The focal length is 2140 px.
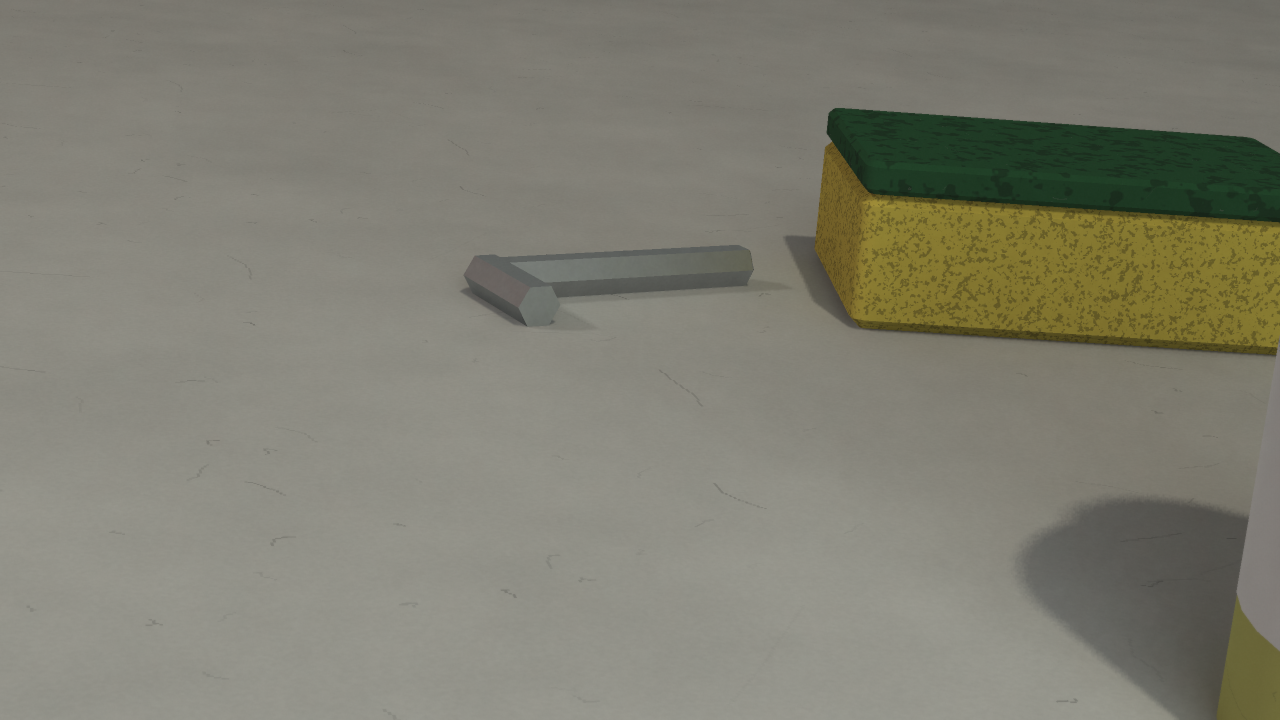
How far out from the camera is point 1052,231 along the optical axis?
1.256ft

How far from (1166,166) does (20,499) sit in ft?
0.728

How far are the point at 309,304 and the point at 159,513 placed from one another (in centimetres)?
10.6

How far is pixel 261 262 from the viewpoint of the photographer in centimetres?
40.0

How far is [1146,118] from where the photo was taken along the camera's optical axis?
2.144 feet

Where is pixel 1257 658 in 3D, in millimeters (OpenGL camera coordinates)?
(65, -31, -225)

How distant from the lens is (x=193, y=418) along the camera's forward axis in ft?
1.018

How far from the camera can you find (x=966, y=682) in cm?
24.3

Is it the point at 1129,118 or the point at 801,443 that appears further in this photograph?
the point at 1129,118

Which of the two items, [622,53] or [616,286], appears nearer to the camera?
[616,286]

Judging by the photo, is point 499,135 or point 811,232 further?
point 499,135

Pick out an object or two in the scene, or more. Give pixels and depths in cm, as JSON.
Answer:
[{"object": "sponge", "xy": [1052, 231], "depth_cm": 38.3}]

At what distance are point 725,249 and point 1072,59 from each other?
40.0 centimetres

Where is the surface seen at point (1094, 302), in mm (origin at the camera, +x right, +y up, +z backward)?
(82, 10, -387)

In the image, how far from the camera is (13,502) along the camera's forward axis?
10.75 inches

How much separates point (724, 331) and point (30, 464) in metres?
0.135

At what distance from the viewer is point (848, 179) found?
1.316 feet

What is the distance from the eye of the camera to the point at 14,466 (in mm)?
286
